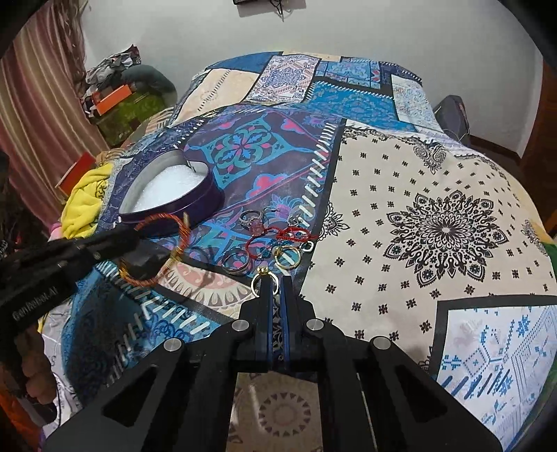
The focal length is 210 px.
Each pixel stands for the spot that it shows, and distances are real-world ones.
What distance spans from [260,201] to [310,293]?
0.10m

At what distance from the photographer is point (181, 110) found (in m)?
0.49

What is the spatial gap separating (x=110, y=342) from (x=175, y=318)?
68mm

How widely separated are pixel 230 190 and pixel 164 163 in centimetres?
9.2

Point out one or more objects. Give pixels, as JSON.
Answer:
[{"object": "thin gold ring", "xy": [263, 271]}]

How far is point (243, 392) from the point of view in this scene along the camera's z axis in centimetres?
9.7

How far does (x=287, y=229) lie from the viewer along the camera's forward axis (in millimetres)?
177

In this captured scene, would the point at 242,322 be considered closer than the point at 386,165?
Yes

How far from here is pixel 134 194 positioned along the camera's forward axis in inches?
7.55

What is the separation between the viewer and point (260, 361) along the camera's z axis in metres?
0.06

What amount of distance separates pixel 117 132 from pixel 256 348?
1.87 meters

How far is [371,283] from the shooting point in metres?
0.14

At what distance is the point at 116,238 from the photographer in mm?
123

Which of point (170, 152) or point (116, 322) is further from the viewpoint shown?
point (170, 152)

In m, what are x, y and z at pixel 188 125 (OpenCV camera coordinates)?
(-0.134, -0.169, 0.299)

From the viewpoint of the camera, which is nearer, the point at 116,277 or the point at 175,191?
the point at 116,277

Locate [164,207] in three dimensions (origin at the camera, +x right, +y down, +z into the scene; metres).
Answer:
(-0.088, -0.019, 0.162)

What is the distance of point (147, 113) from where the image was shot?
4.208 feet
